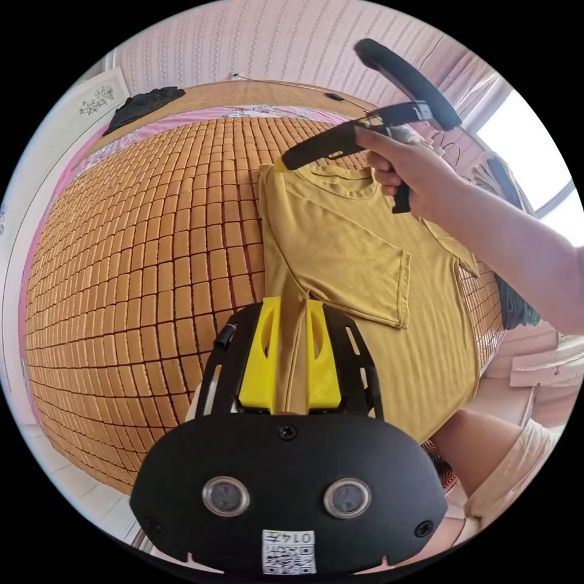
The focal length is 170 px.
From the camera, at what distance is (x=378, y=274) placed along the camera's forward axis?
0.26m

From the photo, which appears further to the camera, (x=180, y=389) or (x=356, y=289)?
(x=356, y=289)

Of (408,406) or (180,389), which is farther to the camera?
(408,406)

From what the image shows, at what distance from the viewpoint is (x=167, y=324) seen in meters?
0.18

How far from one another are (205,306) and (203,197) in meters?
0.19

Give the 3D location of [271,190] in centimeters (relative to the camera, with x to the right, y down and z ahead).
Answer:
(-4.0, -18.5, 26.0)

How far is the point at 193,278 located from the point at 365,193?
371mm

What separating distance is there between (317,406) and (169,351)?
7.74 inches

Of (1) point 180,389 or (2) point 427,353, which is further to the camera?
(2) point 427,353

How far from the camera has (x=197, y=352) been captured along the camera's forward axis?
178 millimetres

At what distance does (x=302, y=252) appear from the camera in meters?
0.24

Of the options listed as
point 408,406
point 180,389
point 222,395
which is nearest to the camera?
point 222,395

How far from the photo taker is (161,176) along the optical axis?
23.1cm

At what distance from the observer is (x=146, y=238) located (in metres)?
0.20

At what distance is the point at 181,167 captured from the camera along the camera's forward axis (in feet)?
0.81

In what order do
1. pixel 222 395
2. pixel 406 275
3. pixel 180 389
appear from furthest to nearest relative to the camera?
1. pixel 406 275
2. pixel 180 389
3. pixel 222 395

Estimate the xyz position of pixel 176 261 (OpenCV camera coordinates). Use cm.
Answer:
(-16.3, -5.0, 20.1)

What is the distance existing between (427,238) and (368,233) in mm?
198

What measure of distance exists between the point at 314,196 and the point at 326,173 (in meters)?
0.09

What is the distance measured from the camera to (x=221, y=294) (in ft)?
0.67

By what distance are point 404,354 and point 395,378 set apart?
4.1 cm

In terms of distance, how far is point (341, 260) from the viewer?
9.98 inches

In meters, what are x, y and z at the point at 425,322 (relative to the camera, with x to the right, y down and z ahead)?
(0.238, 0.044, 0.258)
